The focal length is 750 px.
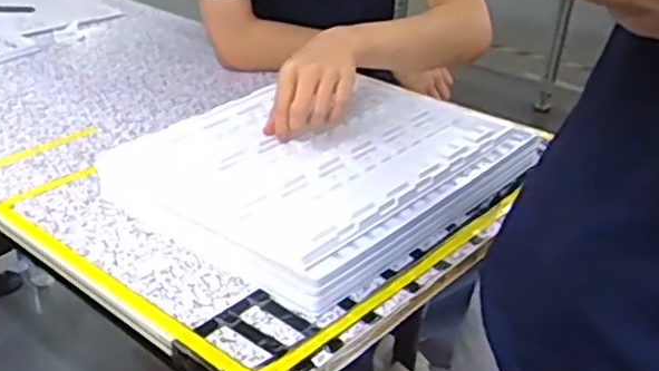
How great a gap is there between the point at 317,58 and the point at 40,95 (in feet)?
1.513

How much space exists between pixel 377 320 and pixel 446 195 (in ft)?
0.644

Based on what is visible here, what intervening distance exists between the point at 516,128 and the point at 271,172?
1.051ft

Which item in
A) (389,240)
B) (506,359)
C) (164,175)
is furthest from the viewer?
(164,175)

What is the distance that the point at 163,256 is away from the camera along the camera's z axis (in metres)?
0.700

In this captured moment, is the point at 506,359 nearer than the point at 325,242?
Yes

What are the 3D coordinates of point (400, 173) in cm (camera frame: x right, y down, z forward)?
(7.3, -1.2, 79.6)

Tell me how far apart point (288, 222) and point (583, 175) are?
27.8cm

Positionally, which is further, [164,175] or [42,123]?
[42,123]

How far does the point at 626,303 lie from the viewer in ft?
1.568

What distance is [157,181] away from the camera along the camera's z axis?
793 mm

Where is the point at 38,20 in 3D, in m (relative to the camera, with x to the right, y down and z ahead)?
(-0.526, -0.299, 1.317)

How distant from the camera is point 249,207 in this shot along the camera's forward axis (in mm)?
739

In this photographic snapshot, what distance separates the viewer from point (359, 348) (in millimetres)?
623

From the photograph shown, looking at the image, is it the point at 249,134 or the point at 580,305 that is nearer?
the point at 580,305

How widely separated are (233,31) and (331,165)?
0.420 meters

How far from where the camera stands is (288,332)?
0.615m

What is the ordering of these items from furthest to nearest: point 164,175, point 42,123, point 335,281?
point 42,123, point 164,175, point 335,281

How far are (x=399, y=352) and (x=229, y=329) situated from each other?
0.620 meters

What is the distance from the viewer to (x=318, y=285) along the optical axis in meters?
0.625

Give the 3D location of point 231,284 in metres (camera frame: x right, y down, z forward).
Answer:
(-0.089, 0.089, 0.667)

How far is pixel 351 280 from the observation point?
0.673m

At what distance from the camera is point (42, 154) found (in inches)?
34.31
